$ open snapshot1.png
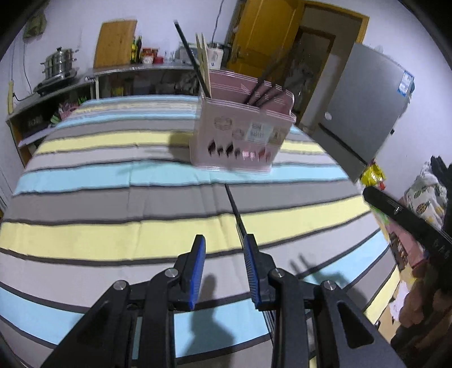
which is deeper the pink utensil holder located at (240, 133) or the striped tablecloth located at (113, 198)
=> the pink utensil holder
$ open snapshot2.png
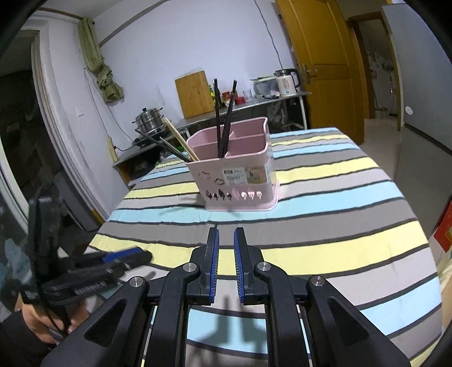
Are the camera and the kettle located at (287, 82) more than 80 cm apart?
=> yes
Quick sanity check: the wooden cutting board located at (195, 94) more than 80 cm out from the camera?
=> yes
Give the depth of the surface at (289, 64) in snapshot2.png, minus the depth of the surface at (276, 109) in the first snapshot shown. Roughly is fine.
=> 115 cm
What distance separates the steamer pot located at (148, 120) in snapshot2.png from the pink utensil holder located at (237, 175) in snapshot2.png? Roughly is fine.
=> 137 cm
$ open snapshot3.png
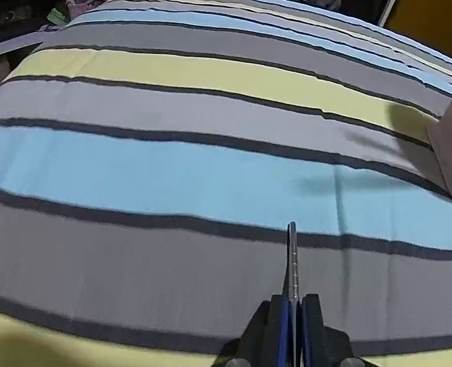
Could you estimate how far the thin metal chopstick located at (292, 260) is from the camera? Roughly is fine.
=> 13 cm
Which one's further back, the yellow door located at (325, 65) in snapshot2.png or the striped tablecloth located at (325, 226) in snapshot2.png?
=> the yellow door
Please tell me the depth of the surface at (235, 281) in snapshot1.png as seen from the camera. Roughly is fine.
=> 16 cm
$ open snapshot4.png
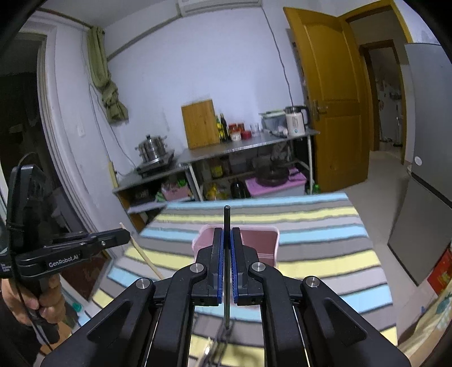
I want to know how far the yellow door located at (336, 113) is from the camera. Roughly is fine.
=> 126 cm
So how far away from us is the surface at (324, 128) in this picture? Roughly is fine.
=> 132 cm
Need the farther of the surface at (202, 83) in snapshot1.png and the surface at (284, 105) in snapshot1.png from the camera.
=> the surface at (284, 105) in snapshot1.png
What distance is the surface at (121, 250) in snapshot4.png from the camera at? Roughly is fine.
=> 127 cm
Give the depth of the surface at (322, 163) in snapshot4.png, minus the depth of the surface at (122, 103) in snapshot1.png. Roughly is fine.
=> 106 cm
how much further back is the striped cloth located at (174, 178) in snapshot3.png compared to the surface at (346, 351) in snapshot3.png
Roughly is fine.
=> 7 cm
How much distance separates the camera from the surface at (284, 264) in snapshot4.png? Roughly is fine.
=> 36 cm
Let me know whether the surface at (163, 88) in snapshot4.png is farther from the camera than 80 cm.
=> yes
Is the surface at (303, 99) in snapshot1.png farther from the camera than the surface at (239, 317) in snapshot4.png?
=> yes
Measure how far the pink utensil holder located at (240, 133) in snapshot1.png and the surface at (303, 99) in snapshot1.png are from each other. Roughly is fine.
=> 400 cm
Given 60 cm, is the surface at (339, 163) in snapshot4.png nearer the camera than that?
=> no
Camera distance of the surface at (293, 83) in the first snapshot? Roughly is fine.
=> 286 cm
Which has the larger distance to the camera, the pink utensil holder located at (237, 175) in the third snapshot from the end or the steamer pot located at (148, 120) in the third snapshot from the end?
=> the steamer pot
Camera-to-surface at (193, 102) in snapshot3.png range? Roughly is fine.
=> 19 cm
